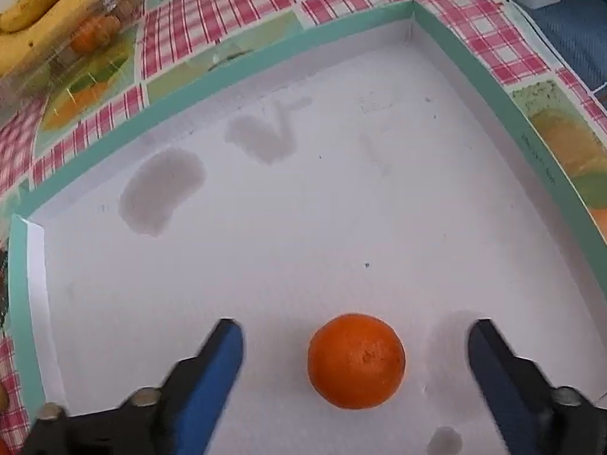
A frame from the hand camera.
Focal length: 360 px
[request] Edge to edge, how wide is the orange at (355, 352), in mm? No need to be exact. Leave out the unit.
[reply] 34
[request] From the camera's point of view, is the tray at (365, 169) or the orange at (355, 352) farther away?
[reply] tray
[request] Compute the norm of the vector from the orange at (355, 352) to the tray at (365, 169). (in mm) No need to be exact. Leave out the unit.
[reply] 87
